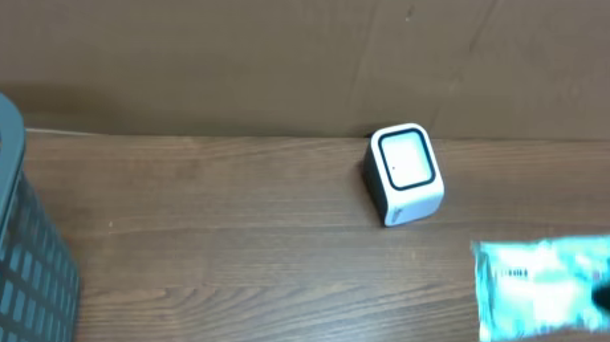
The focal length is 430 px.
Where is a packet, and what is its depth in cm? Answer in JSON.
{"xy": [540, 277], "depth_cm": 33.4}
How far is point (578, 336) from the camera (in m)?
0.588
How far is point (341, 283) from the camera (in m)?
0.595
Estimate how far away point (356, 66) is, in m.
0.594
